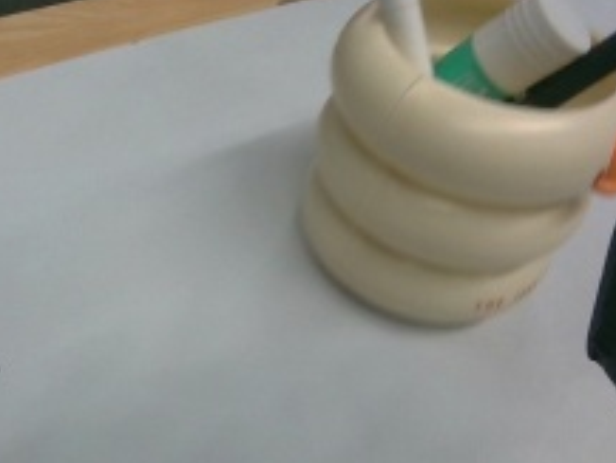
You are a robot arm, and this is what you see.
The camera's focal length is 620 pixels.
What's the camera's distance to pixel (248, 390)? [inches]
roughly 8.6 inches
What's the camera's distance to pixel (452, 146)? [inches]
roughly 7.4 inches
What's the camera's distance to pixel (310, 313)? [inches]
roughly 9.6 inches
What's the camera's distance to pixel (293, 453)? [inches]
roughly 8.1 inches
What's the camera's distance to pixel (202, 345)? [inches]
roughly 8.9 inches
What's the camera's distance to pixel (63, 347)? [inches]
roughly 8.4 inches
